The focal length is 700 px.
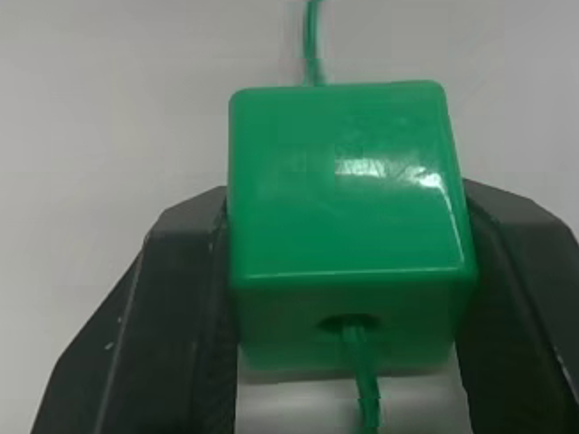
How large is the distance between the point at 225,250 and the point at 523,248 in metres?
0.032

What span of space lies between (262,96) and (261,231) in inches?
0.77

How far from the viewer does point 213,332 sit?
67 millimetres

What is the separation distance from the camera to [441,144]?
8.4cm

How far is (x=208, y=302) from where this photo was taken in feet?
0.226

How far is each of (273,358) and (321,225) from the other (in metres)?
0.023

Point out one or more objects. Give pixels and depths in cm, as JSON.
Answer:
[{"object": "dark green block", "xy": [349, 224], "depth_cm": 7.9}]

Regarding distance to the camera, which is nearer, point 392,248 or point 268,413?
point 392,248

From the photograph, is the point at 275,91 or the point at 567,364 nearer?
the point at 567,364

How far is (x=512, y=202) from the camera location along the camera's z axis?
83mm

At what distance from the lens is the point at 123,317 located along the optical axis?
6.9cm

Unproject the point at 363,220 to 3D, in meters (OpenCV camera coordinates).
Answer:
(0.008, 0.000, 0.079)

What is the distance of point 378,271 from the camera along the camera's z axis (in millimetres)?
76

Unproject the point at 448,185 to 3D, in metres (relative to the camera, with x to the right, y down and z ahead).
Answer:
(0.018, -0.004, 0.082)

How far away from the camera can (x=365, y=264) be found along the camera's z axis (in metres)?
0.077

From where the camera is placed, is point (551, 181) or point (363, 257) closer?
point (363, 257)

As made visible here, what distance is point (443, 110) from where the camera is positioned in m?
0.088
